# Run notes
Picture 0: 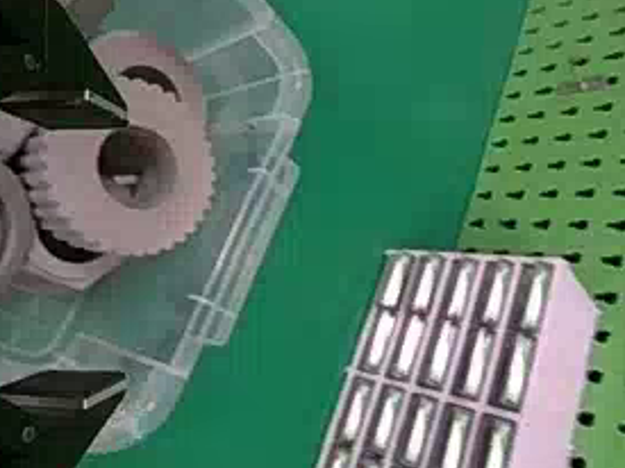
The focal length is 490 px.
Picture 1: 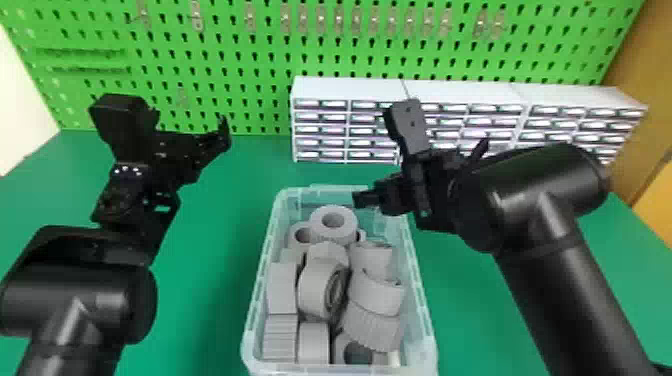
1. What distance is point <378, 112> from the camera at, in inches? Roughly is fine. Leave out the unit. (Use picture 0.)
25
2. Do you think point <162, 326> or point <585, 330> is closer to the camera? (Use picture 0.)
point <162, 326>
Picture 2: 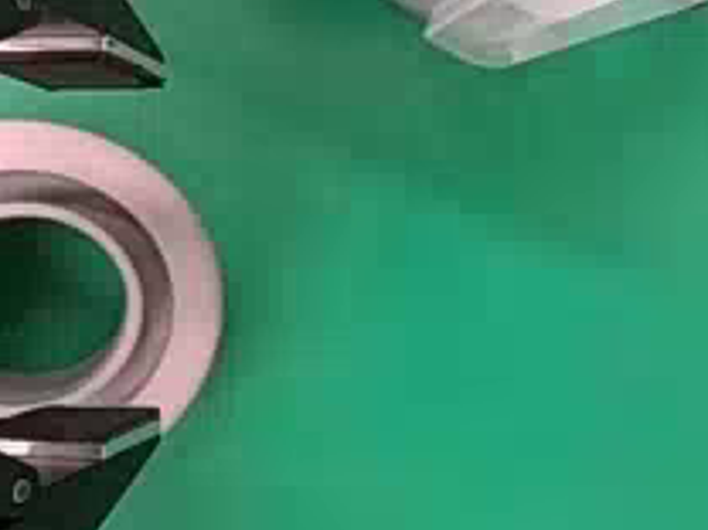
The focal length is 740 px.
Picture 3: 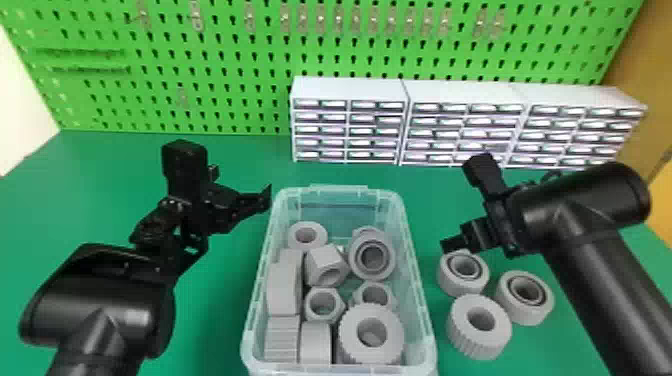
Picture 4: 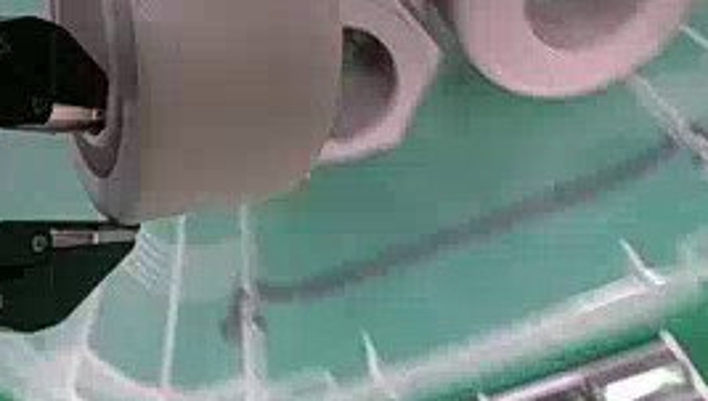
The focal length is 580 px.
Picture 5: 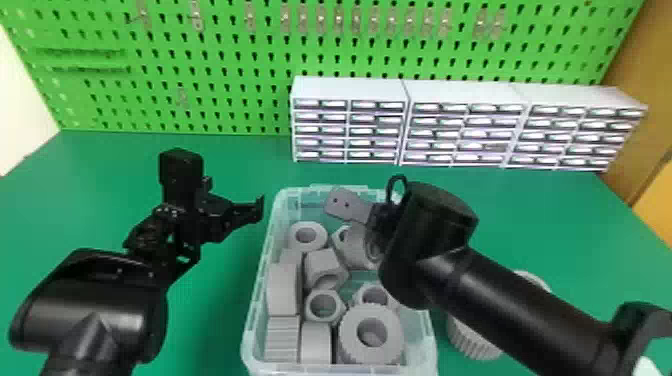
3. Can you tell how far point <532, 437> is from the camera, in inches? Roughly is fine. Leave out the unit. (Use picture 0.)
17
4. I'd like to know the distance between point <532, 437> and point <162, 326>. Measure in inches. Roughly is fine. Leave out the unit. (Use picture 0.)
14
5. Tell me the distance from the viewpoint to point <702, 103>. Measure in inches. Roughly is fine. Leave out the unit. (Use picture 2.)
13
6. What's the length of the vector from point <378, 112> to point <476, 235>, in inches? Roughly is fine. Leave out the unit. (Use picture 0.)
10
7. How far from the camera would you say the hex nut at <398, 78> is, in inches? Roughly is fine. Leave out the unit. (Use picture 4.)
8
